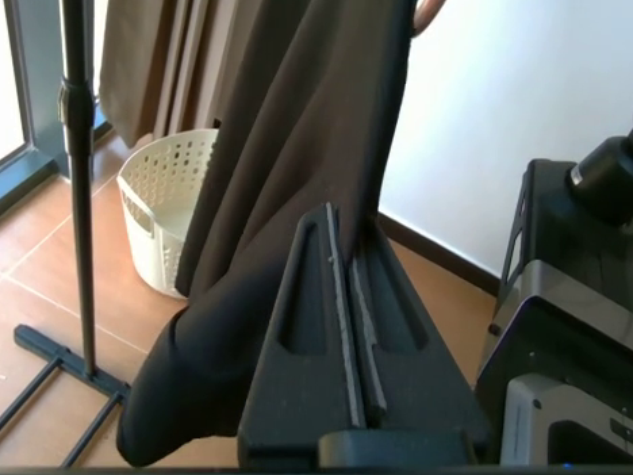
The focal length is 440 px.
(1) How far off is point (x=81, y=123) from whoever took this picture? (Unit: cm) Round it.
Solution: Point (x=81, y=123) sits about 44cm away.
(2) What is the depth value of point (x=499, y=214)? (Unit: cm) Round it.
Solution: Estimated at 146cm.
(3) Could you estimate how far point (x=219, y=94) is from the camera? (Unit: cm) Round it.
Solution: Estimated at 134cm.
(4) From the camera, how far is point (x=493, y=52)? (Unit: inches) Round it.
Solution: That's 45in.
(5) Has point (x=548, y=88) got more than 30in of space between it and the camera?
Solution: Yes.
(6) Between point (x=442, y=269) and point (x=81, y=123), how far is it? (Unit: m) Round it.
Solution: Best guess: 1.44m.
